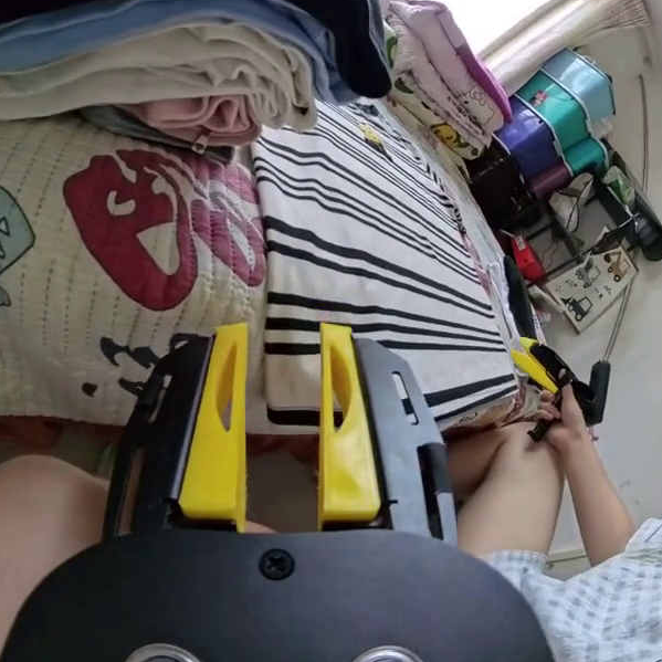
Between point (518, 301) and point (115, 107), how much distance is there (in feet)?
3.369

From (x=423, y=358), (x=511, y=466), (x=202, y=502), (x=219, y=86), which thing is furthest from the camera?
(x=511, y=466)

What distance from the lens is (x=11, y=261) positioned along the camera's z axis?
0.099 m

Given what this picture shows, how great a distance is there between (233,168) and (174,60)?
0.470ft

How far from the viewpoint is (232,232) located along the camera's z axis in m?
0.212

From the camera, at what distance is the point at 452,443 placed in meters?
0.707

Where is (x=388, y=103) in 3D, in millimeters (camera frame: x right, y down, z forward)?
(293, -1010, 1177)

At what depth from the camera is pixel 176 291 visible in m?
0.170

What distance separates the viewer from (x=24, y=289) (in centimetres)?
11.0

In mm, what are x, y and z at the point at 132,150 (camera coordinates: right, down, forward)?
(-133, -125, 163)

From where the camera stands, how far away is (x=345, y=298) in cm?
27.3

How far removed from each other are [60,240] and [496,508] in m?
0.683

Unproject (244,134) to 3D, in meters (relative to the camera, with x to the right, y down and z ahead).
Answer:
(-0.067, -0.163, 0.220)

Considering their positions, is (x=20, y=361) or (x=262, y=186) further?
(x=262, y=186)

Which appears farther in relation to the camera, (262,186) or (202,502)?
(262,186)

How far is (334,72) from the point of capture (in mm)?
162

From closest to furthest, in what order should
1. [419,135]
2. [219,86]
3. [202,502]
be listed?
[202,502], [219,86], [419,135]

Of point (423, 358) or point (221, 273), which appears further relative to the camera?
point (423, 358)

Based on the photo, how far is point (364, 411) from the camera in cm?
8.6

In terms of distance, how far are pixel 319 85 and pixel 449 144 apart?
5.779 feet

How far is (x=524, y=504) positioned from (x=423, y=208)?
0.591 metres

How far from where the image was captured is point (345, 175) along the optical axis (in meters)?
0.386

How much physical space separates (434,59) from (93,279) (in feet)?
5.523
